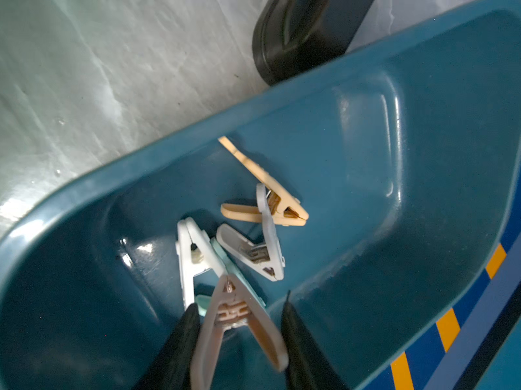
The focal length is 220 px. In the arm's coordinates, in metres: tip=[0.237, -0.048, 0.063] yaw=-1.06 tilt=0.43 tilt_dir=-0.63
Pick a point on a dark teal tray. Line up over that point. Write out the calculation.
Dark teal tray: at (442, 169)
Spot straight below the gripper: (242, 314)
Gap right in the picture ≈ 0.166 m
Gap up in the picture ≈ 0.045 m
Picture right, in the arm's axes = (cos(yaw), sin(yaw)) = (cos(-1.06), sin(-1.06)) = (0.489, -0.872)
Picture up, in the arm's axes = (-sin(yaw), cos(yaw)) = (0.872, 0.489)
Move = gap right × picture right + gap up × picture up = 0.166 × (0.489, -0.872) + 0.045 × (0.872, 0.489) = (0.120, -0.123) m
New position = tip + move = (0.237, -0.048) + (0.120, -0.123) = (0.357, -0.171) m
Distance to move = √(0.120² + (-0.123)²) = 0.172 m
Lined up to begin with (within 0.02 m)? 0.172 ≥ 0.02, so no
